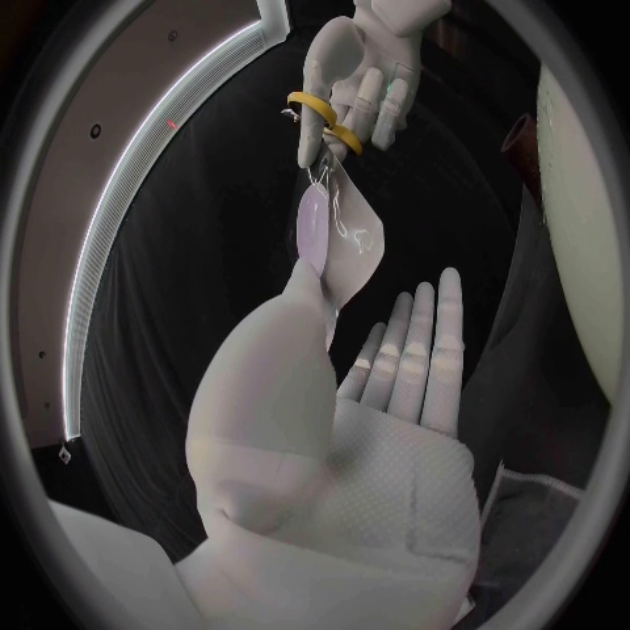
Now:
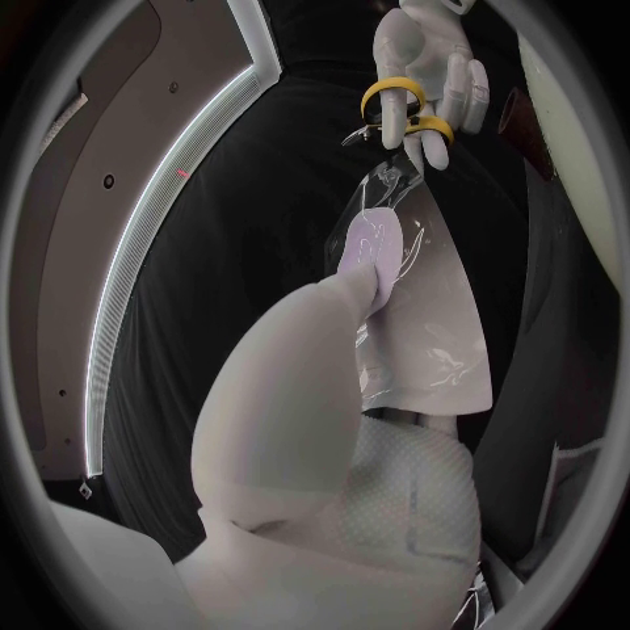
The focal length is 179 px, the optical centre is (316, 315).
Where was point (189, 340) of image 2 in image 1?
[168, 299]
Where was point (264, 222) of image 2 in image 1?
[252, 184]
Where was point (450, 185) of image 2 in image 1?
[446, 181]
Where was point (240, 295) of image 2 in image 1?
[222, 257]
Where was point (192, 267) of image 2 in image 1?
[175, 223]
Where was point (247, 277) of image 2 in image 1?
[230, 239]
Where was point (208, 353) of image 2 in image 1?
[186, 314]
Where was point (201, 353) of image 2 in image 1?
[180, 313]
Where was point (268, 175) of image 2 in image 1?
[261, 136]
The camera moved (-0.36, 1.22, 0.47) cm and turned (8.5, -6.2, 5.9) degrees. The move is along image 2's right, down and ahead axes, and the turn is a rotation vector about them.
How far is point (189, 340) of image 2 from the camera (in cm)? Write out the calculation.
Match in image 1: (168, 299)
Lens distortion: too large to triangulate
Depth: about 58.5 cm
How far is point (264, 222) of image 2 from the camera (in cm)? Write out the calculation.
Match in image 1: (252, 184)
Lens distortion: too large to triangulate
Depth: about 59.5 cm
